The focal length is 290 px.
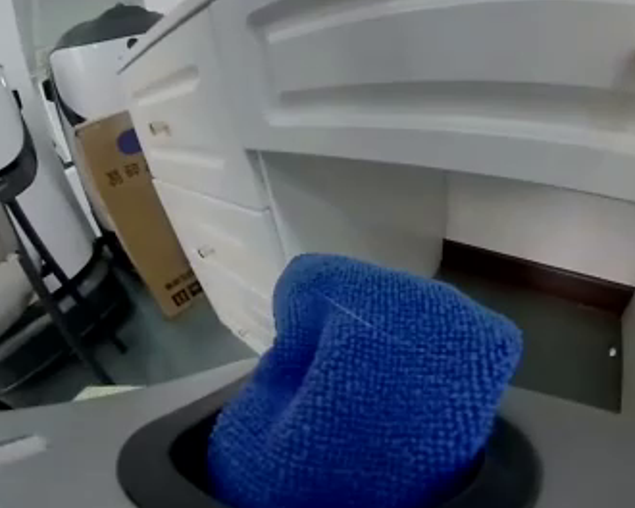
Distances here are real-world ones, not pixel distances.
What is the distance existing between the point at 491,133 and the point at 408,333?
12.5cm

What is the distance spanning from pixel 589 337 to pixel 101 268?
1.624 metres

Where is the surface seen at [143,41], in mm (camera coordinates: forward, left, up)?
(307, 249, 286)

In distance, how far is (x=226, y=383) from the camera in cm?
9.0

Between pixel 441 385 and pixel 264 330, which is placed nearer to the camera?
pixel 441 385

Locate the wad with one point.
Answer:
(360, 424)

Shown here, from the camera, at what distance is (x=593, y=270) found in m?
0.622

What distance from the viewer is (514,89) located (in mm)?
109

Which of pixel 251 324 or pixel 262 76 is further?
pixel 251 324

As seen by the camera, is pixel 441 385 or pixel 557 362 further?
pixel 557 362

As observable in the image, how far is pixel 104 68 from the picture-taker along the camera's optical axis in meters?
0.797

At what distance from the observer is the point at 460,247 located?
0.872 m

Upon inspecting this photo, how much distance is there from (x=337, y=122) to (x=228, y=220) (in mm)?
260

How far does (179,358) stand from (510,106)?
38.98 inches

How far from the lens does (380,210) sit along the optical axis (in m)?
0.518

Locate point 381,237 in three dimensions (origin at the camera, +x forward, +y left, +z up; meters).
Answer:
(0.551, -0.124, 0.030)

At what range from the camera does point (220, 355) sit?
84.7 cm

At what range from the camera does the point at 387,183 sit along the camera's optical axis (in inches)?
20.12
